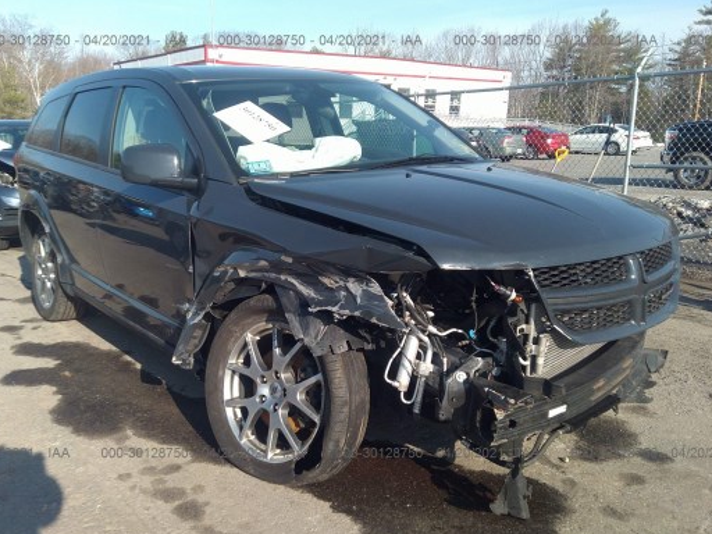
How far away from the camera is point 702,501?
10.4 feet

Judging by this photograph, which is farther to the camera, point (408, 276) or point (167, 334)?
point (167, 334)

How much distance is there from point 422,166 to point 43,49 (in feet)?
183

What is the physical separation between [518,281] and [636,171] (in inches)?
293

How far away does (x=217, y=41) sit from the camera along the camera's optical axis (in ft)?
122

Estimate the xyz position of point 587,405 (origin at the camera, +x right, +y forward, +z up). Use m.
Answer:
(0.98, 2.90, -0.59)

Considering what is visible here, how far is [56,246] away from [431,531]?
3.77 meters

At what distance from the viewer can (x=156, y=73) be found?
13.2 ft

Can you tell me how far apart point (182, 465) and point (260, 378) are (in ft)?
2.36

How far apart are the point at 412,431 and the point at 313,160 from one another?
1.59 m

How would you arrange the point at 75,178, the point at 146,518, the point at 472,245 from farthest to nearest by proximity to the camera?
the point at 75,178 > the point at 146,518 > the point at 472,245

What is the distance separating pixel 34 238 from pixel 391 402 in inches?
168

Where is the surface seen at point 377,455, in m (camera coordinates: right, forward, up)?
(0.11, 3.53, -0.98)

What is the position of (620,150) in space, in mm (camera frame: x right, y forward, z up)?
(3351, 8786, 1468)

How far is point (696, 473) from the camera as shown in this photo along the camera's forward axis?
343 cm

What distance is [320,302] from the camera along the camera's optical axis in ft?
8.92

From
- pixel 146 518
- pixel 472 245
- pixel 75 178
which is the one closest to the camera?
pixel 472 245

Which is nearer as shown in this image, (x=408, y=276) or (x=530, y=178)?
(x=408, y=276)

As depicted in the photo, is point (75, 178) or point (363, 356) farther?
point (75, 178)

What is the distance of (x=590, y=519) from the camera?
3.01 metres

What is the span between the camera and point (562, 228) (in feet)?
9.09

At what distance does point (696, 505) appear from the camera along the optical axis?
3.15 metres

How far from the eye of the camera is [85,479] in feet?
10.9
